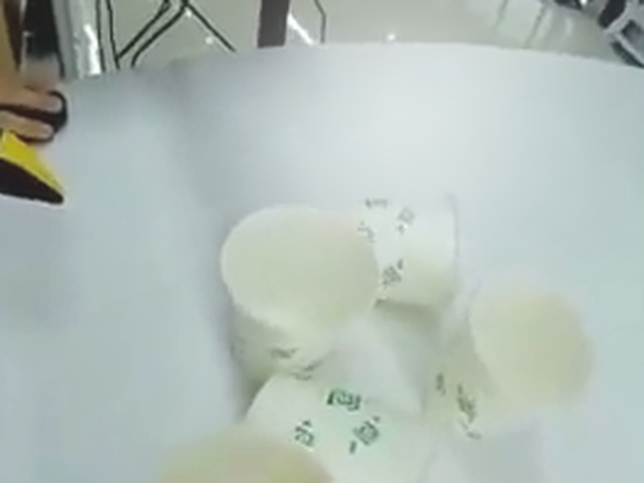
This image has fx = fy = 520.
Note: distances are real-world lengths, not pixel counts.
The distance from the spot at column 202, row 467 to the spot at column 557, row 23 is 376.5 cm.
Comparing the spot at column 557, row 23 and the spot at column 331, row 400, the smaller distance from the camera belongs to the spot at column 331, row 400.
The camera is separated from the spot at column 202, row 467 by 16.0 cm.
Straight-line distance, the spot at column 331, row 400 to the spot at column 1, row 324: 20.9 cm.
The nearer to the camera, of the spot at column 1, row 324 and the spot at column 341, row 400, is the spot at column 341, row 400.
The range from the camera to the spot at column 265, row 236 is 24.5 cm.
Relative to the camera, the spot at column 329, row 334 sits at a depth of 22.2 cm.
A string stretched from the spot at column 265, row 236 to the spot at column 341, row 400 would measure 8.5 cm.
